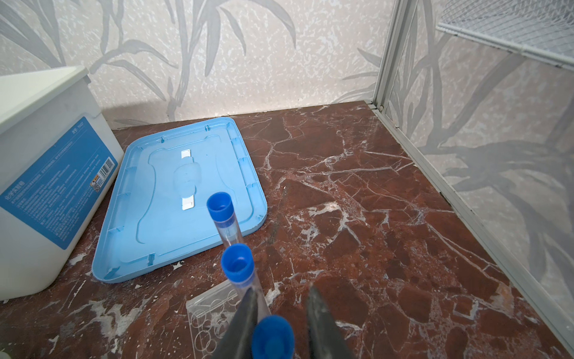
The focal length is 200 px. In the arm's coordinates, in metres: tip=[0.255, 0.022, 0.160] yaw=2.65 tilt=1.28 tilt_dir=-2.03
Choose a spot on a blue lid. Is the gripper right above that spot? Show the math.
Blue lid: pixel (188, 162)
Spot straight below the gripper: (291, 355)
Gap right in the image ≈ -0.197 m
Gap up in the image ≈ 0.294 m
Image right, in the arm's axes = (cos(yaw), sin(yaw)) = (cos(2.65), sin(2.65)) = (-0.882, 0.472)
Image up, in the arm's axes = (-sin(yaw), cos(yaw)) = (-0.472, -0.882)
Move = gap right × image right + gap up × image up = -0.197 × (-0.882, 0.472) + 0.294 × (-0.472, -0.882) = (0.035, -0.352) m
Goal = tip + move = (0.255, 0.022) + (0.035, -0.352) = (0.290, -0.330) m
Length of the move = √(0.035² + (-0.352)²) = 0.354 m
Lined up (within 0.02 m)? 0.354 ≥ 0.02, so no
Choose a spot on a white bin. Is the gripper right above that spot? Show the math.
White bin: pixel (60, 150)
Spot straight below the gripper: (291, 355)
Gap right in the image ≈ -0.323 m
Gap up in the image ≈ 0.213 m
Image right, in the arm's axes = (cos(yaw), sin(yaw)) = (cos(2.65), sin(2.65)) = (-0.882, 0.472)
Image up, in the arm's axes = (-sin(yaw), cos(yaw)) = (-0.472, -0.882)
Move = gap right × image right + gap up × image up = -0.323 × (-0.882, 0.472) + 0.213 × (-0.472, -0.882) = (0.184, -0.340) m
Goal = tip + move = (0.255, 0.022) + (0.184, -0.340) = (0.439, -0.318) m
Length of the move = √(0.184² + (-0.340)²) = 0.387 m
Lined up (within 0.02 m)? 0.387 ≥ 0.02, so no
